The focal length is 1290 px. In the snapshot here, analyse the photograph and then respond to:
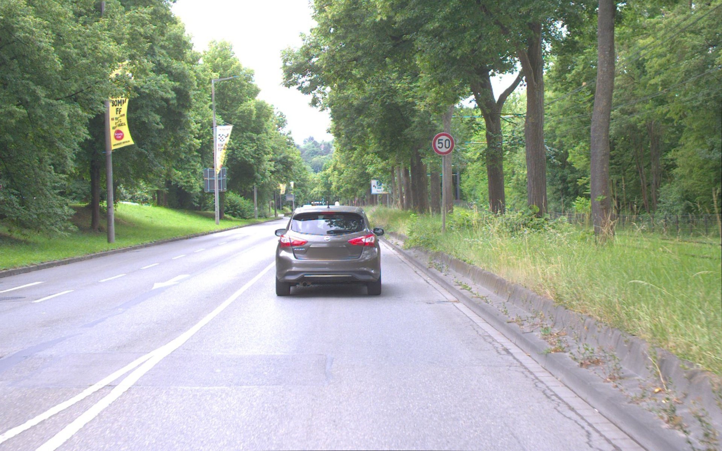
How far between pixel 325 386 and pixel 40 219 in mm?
38389

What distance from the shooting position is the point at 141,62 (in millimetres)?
46084

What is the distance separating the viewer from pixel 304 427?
8.89m

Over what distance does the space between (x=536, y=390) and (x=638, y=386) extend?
4.19ft

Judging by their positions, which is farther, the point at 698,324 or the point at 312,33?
the point at 312,33

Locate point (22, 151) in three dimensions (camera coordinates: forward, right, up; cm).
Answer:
(4667, -1216, 249)

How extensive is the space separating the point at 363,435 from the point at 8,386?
12.1ft

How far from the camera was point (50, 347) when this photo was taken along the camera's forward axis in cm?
1381

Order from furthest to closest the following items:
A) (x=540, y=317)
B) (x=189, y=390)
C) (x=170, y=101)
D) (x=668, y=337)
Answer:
(x=170, y=101) > (x=540, y=317) > (x=189, y=390) > (x=668, y=337)

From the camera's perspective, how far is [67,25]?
42.8 meters

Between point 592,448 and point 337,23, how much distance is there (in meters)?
27.2

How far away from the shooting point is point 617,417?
901cm

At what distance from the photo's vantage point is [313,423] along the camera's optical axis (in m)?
9.03

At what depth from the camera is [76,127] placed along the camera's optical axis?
47302 millimetres

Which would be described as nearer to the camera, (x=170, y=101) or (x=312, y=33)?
(x=312, y=33)

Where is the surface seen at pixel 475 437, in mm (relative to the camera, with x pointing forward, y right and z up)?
(8533, 774, -1427)

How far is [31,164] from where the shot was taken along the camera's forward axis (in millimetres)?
46892

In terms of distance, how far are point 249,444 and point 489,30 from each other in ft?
65.0

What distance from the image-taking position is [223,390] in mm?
10765

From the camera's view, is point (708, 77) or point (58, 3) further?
point (708, 77)

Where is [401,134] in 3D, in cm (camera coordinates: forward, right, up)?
(7187, 239, 479)

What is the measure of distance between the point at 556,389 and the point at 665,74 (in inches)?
1999

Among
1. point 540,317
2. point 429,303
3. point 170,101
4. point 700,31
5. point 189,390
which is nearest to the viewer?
point 189,390
